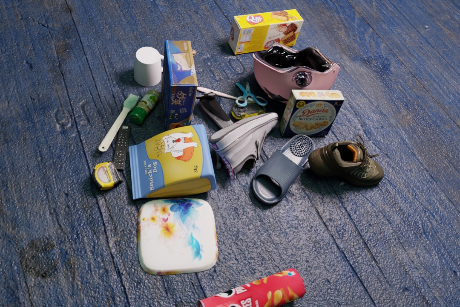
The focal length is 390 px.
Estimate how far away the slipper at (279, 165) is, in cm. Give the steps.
Edges: (305, 135), (259, 200)
Physical span parallel to the image plane ≈ 21.4 cm
Span in pixels = √((305 - 259)² + (200 - 135)²) = 80 px
Distance from the camera = focal length × physical span / span in pixels = 390 × 21.4 / 80 = 104.3 cm
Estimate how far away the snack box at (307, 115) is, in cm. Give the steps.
Edges: (282, 135), (340, 92)
Physical span parallel to the image plane ≈ 20.7 cm
Span in pixels = √((340 - 282)² + (135 - 92)²) = 72 px
Distance from the camera = focal length × physical span / span in pixels = 390 × 20.7 / 72 = 112.1 cm
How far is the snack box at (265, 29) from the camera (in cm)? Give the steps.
Edges: (229, 36), (301, 27)
Physical span parallel to the image plane ≈ 23.9 cm
Span in pixels = √((301 - 229)² + (36 - 27)²) = 73 px
Distance from the camera = focal length × physical span / span in pixels = 390 × 23.9 / 73 = 127.7 cm
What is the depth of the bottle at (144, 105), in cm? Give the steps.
Edges: (156, 90), (132, 122)
Physical span parallel to the image plane ≈ 11.1 cm
Span in pixels = √((156 - 132)² + (122 - 90)²) = 40 px
Distance from the camera = focal length × physical span / span in pixels = 390 × 11.1 / 40 = 108.2 cm
